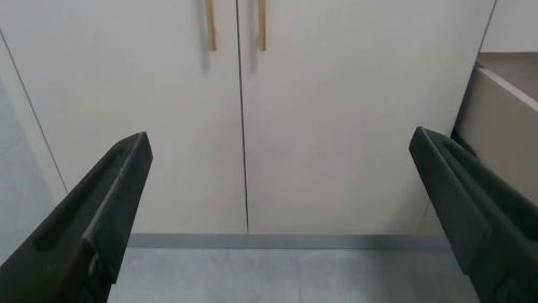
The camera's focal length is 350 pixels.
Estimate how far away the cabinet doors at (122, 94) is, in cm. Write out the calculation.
Real size ≈ 39.4 cm
Opposite edges: (29, 99), (239, 89)
Size in pixels = √((239 - 29)² + (99 - 89)²) = 210 px
Depth = focal length × real size / size in pixels = 350 × 39.4 / 210 = 65.7 cm
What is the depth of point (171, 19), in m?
0.571
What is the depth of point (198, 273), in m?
0.926
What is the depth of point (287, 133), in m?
0.698
